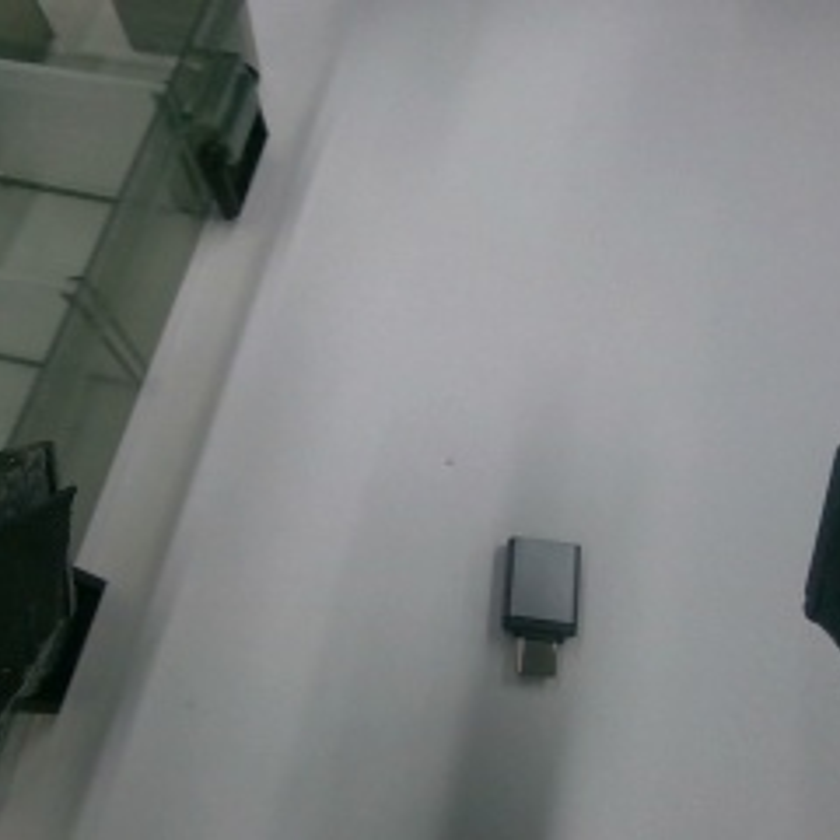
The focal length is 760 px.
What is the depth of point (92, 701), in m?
0.154
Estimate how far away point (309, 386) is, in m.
0.177
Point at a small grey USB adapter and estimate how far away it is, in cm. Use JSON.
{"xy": [544, 565], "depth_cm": 15.3}
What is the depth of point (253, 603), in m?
0.160
